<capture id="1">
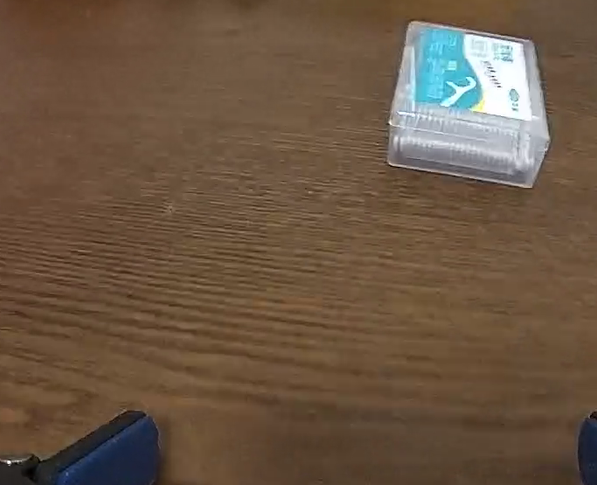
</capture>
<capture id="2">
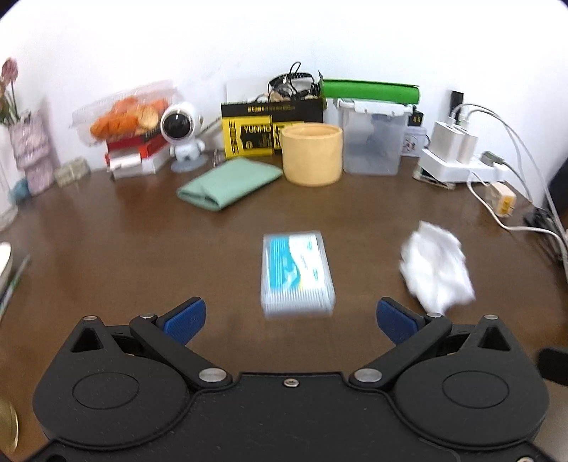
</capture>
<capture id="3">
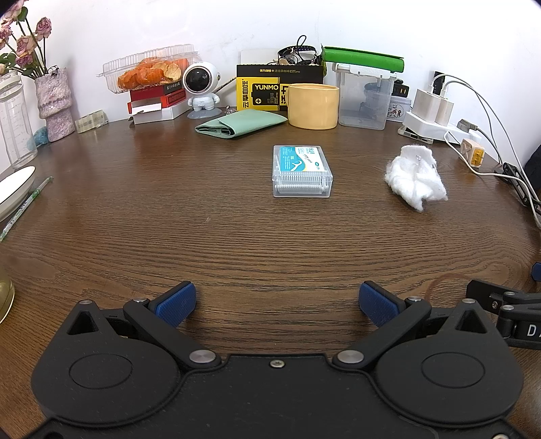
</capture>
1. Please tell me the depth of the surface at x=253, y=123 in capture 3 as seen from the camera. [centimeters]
40.0 centimeters.
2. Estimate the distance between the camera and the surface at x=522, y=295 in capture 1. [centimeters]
19.8 centimeters.
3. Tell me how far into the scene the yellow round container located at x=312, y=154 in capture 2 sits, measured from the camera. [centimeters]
36.4 centimeters.
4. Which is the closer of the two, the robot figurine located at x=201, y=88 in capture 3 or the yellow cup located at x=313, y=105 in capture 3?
The yellow cup.
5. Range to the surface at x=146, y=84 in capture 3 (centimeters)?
43.9 centimeters.
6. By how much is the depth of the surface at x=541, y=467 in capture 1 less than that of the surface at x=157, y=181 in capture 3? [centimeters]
12.3 centimeters.
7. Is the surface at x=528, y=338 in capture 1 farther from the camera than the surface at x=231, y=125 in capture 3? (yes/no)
No.
